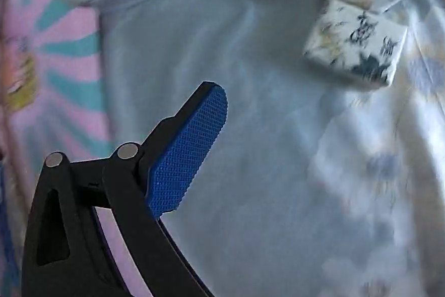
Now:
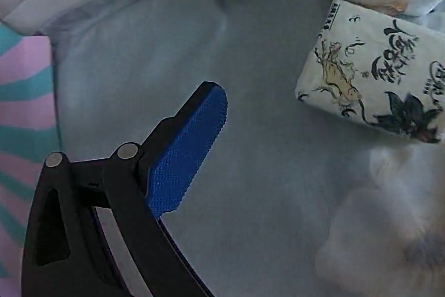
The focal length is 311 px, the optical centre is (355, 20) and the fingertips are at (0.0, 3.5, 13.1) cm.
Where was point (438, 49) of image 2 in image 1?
[389, 30]
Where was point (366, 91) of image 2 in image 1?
[346, 51]
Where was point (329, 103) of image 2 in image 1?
[323, 57]
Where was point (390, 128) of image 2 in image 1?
[359, 73]
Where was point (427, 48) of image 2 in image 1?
[382, 29]
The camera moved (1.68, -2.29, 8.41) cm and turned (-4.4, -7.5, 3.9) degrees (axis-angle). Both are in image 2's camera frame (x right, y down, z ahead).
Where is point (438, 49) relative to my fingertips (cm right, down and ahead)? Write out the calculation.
Match in image 1: (389, 30)
Lens distortion: small
With the camera's turn undone = (389, 30) rotated by (4.4, 7.5, -3.9) degrees = (431, 2)
Shift in y = 2 - 49 = -47 px
Pixels from centre = 2 - 20 = -18 px
Depth = (focal length * move down - pixels from centre * move ahead) / shift = (311 * (-2.29) - (-18) * 8.41) / (-47) = (-712.19 - (-151.38)) / (-47) = -560.81 / (-47) = 11.9 cm
Right of the camera = (x - centre x) * depth / focal length = (438 - 355) * 11.9 / 311 = 3.2 cm
Down from the camera = (y - centre y) * depth / focal length = (49 - 20) * 11.9 / 311 = 1.1 cm
From the fingertips = (right, down, depth) - fingertips = (3.2, 1.1, 11.9) - (0.0, 3.5, 13.1) = (3.2, -2.4, -1.2) cm
Would closing now pinch that exact spot? no
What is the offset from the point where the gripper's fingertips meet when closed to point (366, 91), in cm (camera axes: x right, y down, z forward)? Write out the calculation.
Match in image 1: (346, 51)
Lens distortion: small
With the camera's turn undone = (346, 51) rotated by (4.4, 7.5, -3.9) degrees = (388, 26)
Shift in y = 26 - 91 = -65 px
Pixels from centre = 26 - 20 = 6 px
Depth = (focal length * move down - pixels from centre * move ahead) / shift = (311 * (-2.29) - 6 * 8.41) / (-65) = (-712.19 - 50.46) / (-65) = -762.65 / (-65) = 11.7 cm
Right of the camera = (x - centre x) * depth / focal length = (366 - 355) * 11.7 / 311 = 0.4 cm
Down from the camera = (y - centre y) * depth / focal length = (91 - 20) * 11.7 / 311 = 2.7 cm
From the fingertips = (right, down, depth) - fingertips = (0.4, 2.7, 11.7) - (0.0, 3.5, 13.1) = (0.4, -0.8, -1.4) cm
Would closing now pinch that exact spot? maybe
